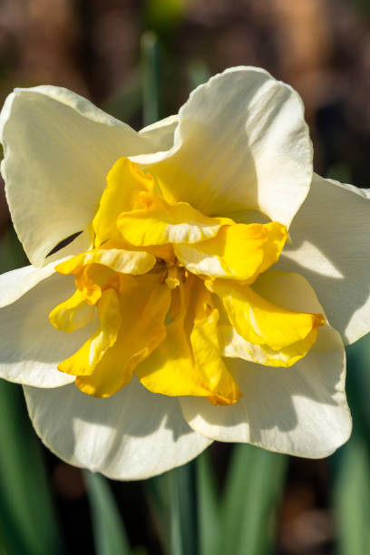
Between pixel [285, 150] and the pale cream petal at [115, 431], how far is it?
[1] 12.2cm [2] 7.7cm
2
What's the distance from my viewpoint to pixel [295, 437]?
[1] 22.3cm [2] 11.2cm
1
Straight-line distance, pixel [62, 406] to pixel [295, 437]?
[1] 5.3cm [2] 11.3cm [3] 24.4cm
1
